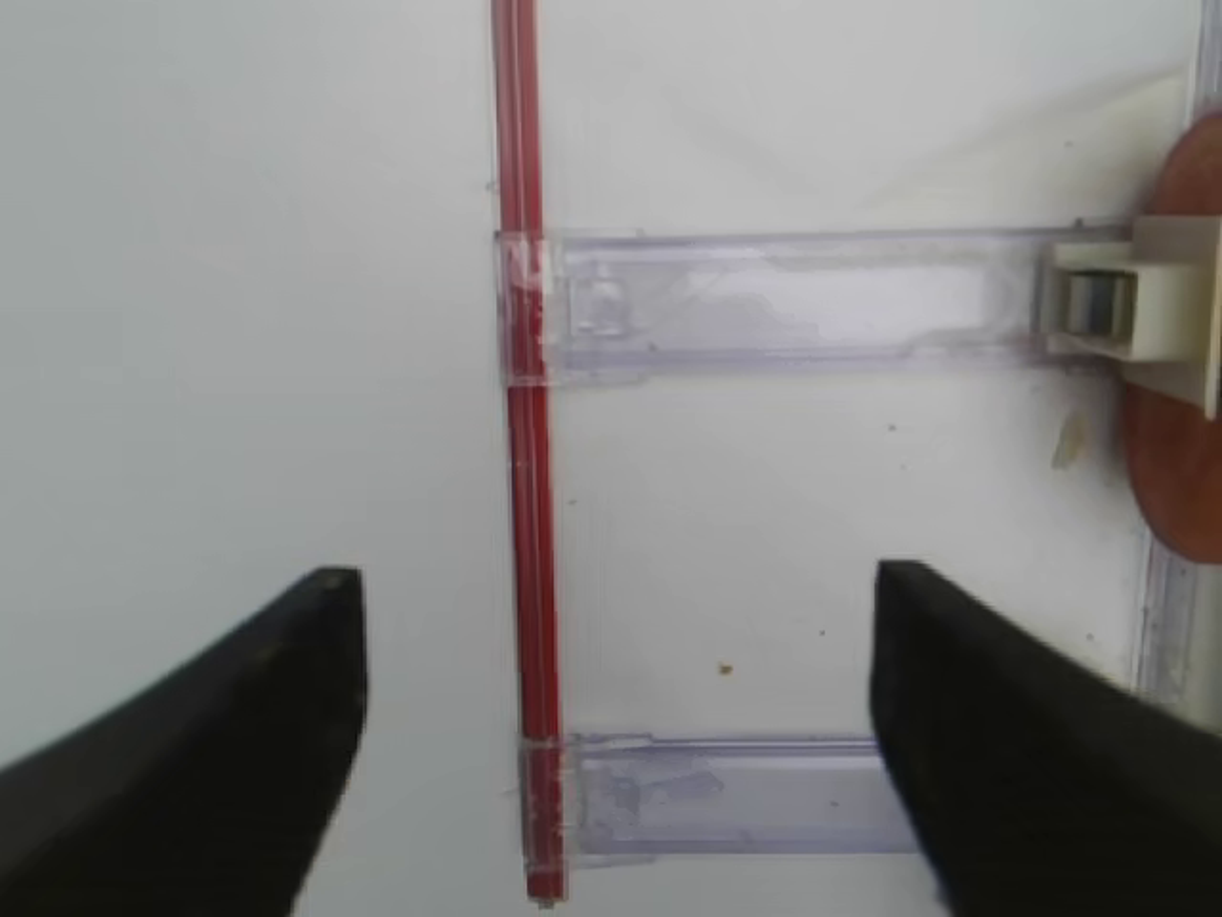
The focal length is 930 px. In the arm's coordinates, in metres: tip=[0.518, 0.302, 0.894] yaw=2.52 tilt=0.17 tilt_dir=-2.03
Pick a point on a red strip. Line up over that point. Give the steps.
Red strip: pixel (520, 440)
Spot straight below the gripper: (625, 420)
Offset right in the image ≈ -0.027 m
Offset up in the image ≈ -0.006 m
Image right, in the arm's axes = (cos(yaw), sin(yaw)) = (cos(2.52), sin(2.52)) = (-0.813, 0.582)
Image up, in the arm's axes = (-sin(yaw), cos(yaw)) = (-0.582, -0.813)
Move = offset right · image right + offset up · image up = -0.027 · (-0.813, 0.582) + (-0.006) · (-0.582, -0.813) = (0.025, -0.011) m
Target = tip + move = (0.518, 0.302) + (0.025, -0.011) = (0.543, 0.291) m
Length of the move = √(0.025² + (-0.011)²) = 0.027 m
Lined up to begin with (within 0.02 m)? 0.027 ≥ 0.02, so no
